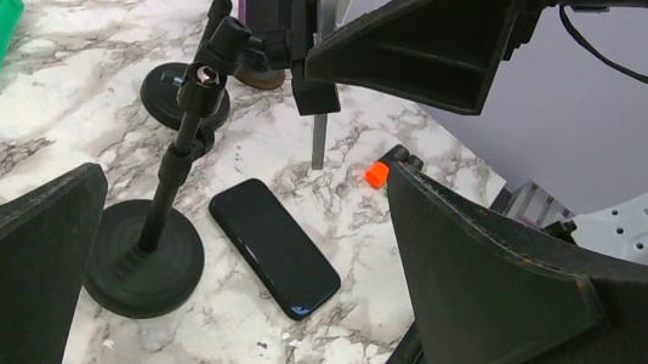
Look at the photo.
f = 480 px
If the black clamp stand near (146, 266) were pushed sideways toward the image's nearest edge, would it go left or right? left
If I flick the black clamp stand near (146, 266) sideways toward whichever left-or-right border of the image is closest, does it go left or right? left
